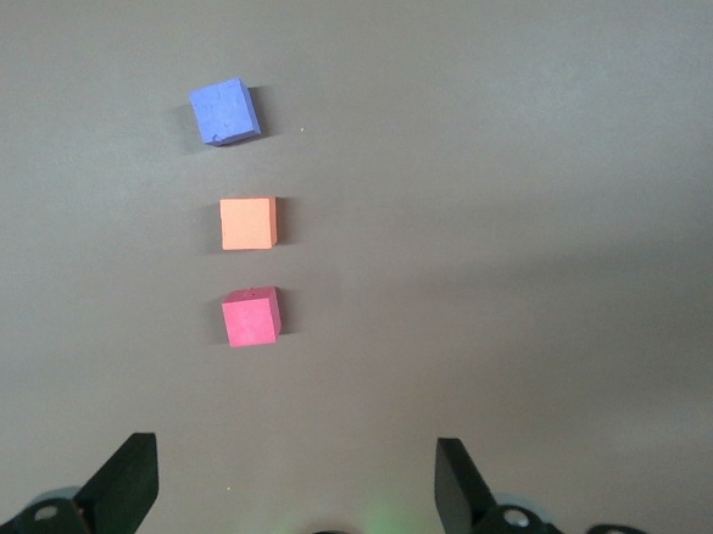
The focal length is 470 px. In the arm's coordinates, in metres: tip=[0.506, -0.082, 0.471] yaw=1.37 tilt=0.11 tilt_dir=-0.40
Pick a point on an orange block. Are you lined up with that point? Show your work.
Orange block: pixel (248, 218)
Where the gripper would land: (326, 264)
Offset right in the image ≈ -0.091 m
Offset up in the image ≈ 0.065 m
Image right, in the arm's axes = (cos(yaw), sin(yaw)) = (cos(1.37), sin(1.37)) = (0.199, 0.980)
Image up, in the arm's axes = (-sin(yaw), cos(yaw)) = (-0.980, 0.199)
Move = offset right × image right + offset up × image up = -0.091 × (0.199, 0.980) + 0.065 × (-0.980, 0.199) = (-0.082, -0.076) m
Goal = tip + move = (0.506, -0.082) + (-0.082, -0.076) = (0.424, -0.158) m
Length of the move = √((-0.082)² + (-0.076)²) = 0.112 m
Lined up (within 0.02 m)? 0.112 ≥ 0.02, so no
